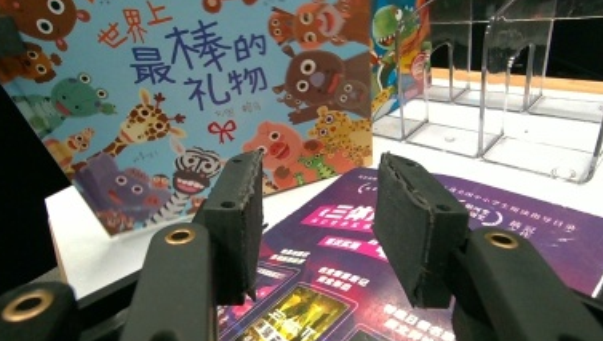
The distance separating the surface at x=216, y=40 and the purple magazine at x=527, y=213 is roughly 23 cm.
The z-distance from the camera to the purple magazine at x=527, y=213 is 20 cm.
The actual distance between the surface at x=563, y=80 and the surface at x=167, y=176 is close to 45 cm.
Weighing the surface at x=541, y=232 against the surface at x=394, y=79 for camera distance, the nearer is the surface at x=541, y=232.
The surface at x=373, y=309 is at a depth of 17 cm.
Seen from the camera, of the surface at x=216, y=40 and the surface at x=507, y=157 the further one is the surface at x=507, y=157.
